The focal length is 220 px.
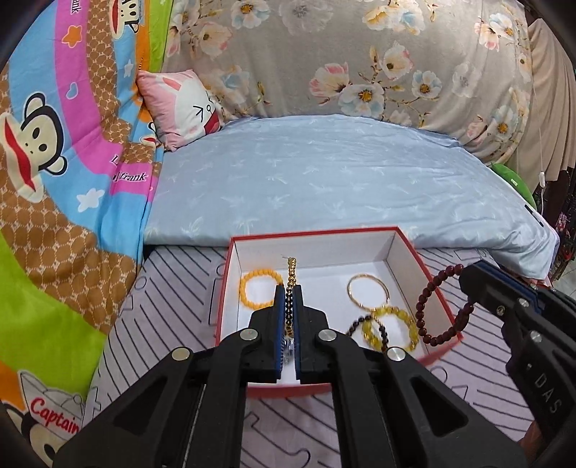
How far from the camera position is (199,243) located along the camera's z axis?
0.33 metres

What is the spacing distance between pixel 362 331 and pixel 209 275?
0.725ft

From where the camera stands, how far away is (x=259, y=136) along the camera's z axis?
0.74 meters

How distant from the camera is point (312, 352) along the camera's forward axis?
0.07 meters

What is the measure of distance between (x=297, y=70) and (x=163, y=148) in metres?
0.64

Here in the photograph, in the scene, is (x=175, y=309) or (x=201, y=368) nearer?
(x=201, y=368)

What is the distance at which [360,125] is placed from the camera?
0.86 meters

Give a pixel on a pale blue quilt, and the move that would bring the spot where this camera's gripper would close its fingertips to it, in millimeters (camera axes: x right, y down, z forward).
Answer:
(324,187), offset (73, -128, 306)

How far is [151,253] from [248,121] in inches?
31.26

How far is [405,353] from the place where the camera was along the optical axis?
0.204 feet

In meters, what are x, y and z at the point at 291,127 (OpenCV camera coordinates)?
(0.013, -0.424, 0.818)

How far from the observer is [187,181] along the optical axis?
46.3cm

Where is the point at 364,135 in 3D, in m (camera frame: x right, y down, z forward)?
(0.305, -0.391, 0.784)

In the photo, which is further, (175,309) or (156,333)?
(175,309)

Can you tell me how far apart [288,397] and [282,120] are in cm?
97.9

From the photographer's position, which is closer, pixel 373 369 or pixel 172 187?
pixel 373 369

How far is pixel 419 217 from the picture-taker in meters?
0.35

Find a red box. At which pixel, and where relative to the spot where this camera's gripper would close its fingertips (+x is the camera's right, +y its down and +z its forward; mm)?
[441, 302], offset (166, 39, 59)

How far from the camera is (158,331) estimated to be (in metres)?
0.23
